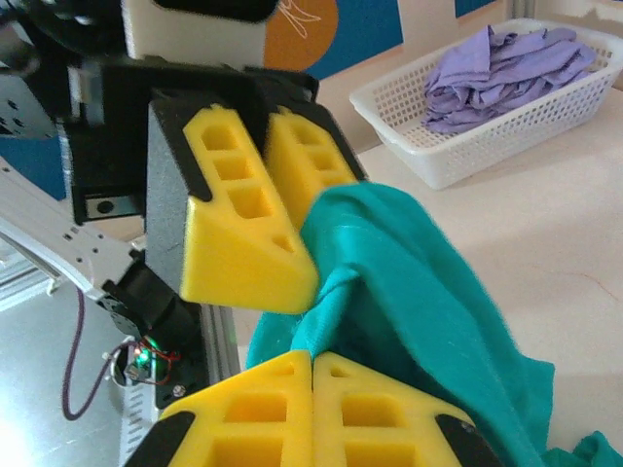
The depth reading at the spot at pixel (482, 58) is 59.1 cm.
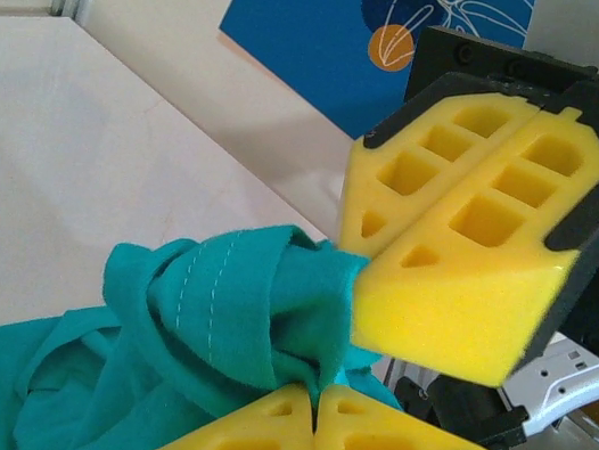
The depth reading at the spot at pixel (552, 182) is 8.3 cm.
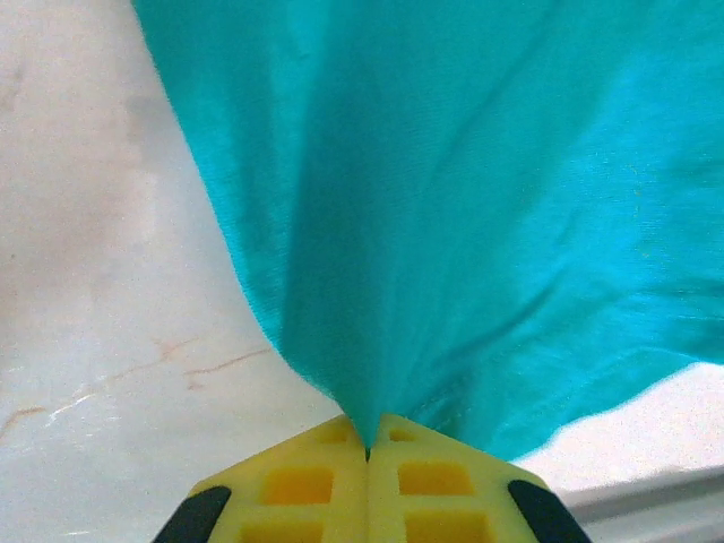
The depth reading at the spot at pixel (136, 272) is 8.1 cm.
